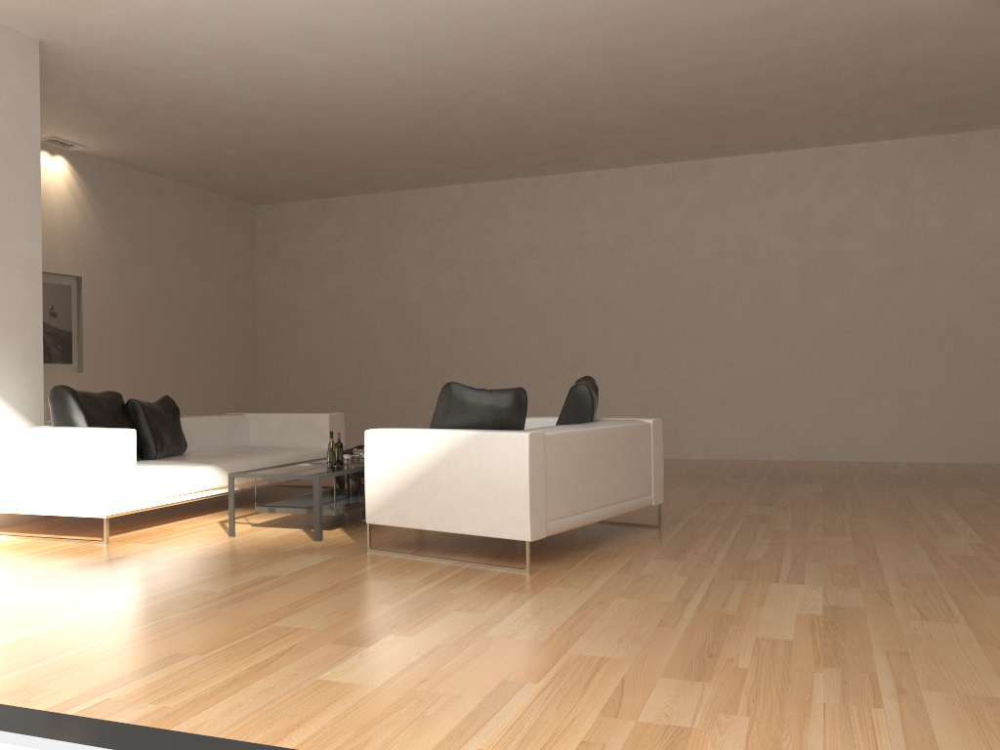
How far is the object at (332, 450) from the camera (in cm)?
623.2
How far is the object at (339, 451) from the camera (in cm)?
633.9
